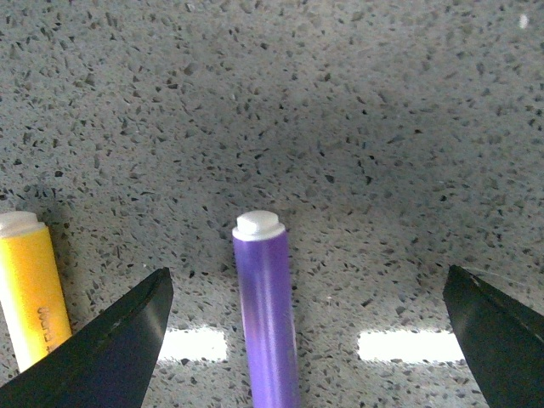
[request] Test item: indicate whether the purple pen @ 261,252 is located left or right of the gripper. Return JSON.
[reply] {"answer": "left"}
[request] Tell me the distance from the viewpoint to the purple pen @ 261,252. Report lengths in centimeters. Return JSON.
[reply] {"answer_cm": 9.5}
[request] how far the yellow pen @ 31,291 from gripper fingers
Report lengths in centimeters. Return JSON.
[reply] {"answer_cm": 8.2}
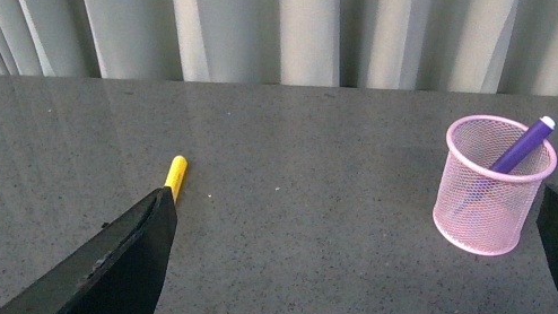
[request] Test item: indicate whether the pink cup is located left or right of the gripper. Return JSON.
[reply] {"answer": "right"}
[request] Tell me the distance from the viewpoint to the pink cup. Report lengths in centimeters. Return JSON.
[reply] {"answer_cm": 37.8}
